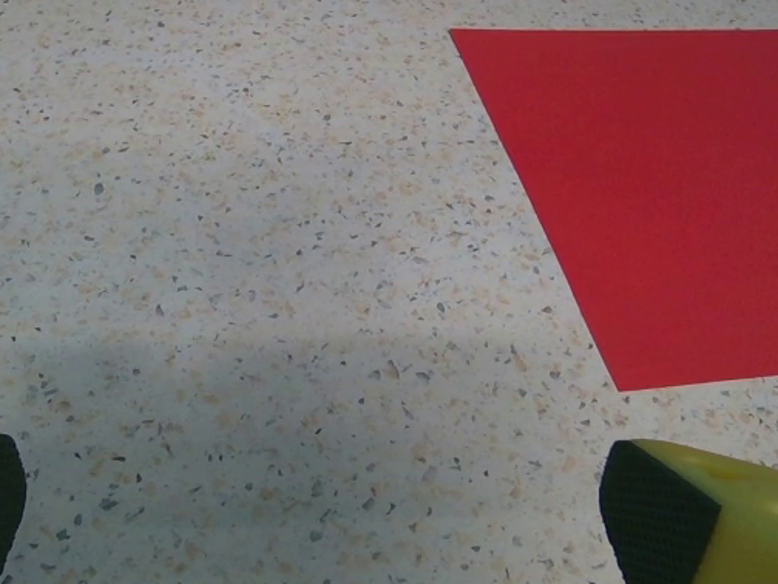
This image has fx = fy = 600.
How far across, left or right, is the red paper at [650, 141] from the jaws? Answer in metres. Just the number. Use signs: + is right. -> 0.145
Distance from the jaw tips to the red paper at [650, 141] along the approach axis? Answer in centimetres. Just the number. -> 18.5
